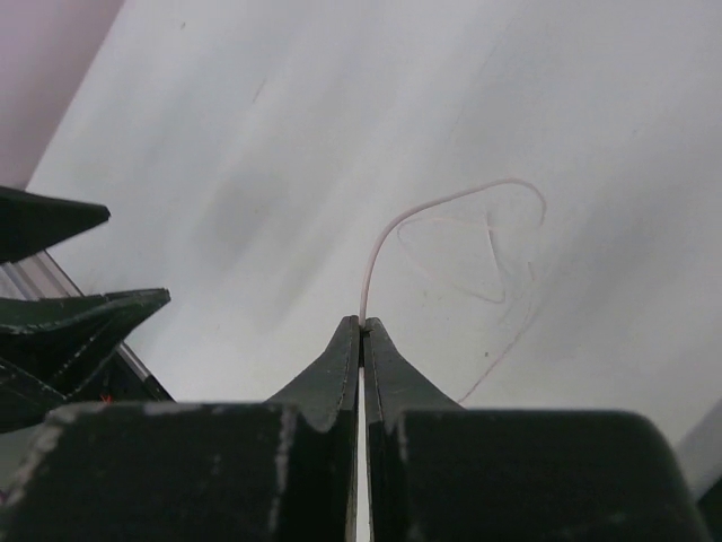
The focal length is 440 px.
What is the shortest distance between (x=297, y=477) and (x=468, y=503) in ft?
0.06

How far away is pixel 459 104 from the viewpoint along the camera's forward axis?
37.1cm

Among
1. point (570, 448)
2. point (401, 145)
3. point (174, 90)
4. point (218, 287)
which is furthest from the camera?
point (174, 90)

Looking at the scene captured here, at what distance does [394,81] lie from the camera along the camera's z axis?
39.5cm

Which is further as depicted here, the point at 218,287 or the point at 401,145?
the point at 218,287

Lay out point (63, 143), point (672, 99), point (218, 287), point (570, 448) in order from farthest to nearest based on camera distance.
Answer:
point (63, 143) > point (218, 287) > point (672, 99) > point (570, 448)

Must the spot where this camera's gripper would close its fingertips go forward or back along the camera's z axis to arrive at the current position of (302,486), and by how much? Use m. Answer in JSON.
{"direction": "back", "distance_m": 0.107}

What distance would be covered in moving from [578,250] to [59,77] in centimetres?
65.7

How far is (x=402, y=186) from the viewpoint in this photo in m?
0.39

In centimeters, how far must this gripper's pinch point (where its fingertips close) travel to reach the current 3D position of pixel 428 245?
23.5

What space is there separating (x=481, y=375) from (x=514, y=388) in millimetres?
27

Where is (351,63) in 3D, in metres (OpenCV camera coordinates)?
(-0.007, -0.194, 0.412)

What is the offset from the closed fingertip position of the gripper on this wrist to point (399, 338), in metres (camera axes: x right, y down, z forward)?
(0.036, 0.041, 0.229)

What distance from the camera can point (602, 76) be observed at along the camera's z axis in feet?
1.08

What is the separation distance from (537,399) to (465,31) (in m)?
0.31

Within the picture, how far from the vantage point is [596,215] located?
1.070 feet

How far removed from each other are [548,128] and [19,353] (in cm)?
37.4

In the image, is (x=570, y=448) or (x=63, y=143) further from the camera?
(x=63, y=143)

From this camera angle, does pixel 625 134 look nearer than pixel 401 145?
Yes

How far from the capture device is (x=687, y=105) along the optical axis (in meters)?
0.31

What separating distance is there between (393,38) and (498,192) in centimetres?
17.4

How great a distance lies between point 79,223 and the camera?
29.8 cm

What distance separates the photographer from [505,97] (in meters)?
0.36

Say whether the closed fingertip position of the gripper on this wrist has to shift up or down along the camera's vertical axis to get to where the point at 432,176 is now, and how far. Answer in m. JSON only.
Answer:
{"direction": "up", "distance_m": 0.097}

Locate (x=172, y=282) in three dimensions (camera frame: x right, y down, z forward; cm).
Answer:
(-20.4, 1.4, 47.9)

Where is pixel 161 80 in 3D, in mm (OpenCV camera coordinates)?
(-226, -217, 503)

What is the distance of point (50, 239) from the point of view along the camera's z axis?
29.1 centimetres
